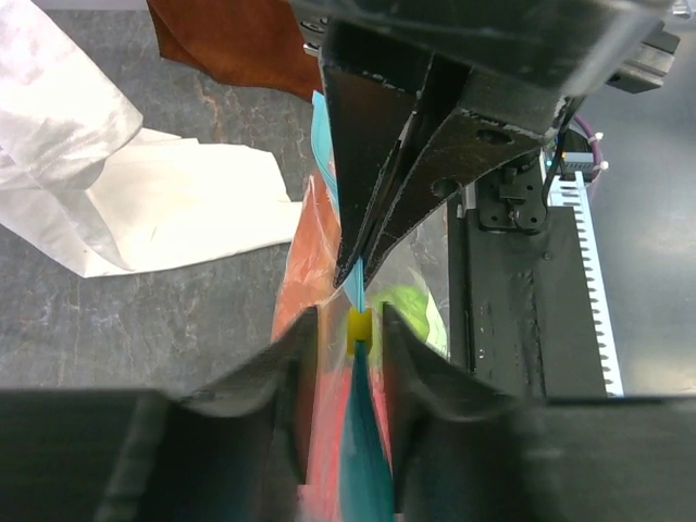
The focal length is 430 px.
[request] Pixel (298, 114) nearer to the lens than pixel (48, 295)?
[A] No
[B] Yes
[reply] A
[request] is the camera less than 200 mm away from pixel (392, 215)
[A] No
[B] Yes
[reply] B
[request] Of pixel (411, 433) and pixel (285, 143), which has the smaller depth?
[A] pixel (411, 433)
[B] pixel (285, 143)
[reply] A
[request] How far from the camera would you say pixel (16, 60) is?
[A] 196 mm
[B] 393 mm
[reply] A
